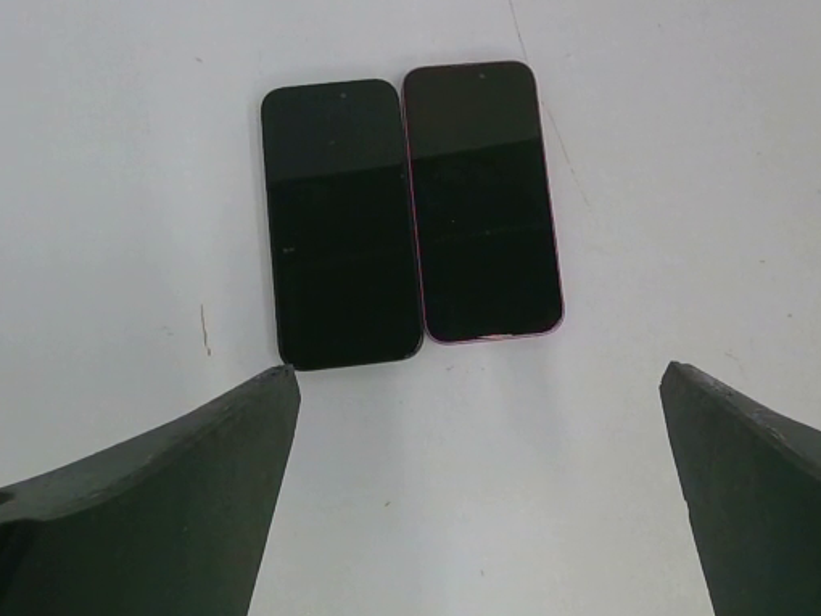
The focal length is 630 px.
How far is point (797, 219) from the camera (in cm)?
34.8
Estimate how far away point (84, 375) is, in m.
0.31
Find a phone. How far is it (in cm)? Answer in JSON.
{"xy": [486, 238], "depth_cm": 33.2}
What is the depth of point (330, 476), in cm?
30.9
